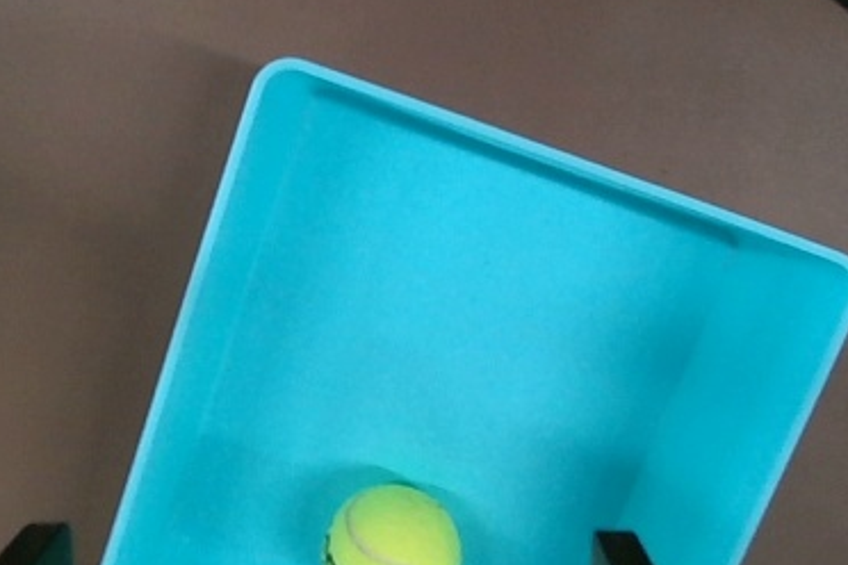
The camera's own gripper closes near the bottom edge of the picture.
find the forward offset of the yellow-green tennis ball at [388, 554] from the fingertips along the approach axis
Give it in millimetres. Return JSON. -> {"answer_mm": 217}
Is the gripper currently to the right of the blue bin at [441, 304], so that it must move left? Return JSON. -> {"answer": false}
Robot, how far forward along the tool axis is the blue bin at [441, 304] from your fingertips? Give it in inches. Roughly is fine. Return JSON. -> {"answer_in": 11}
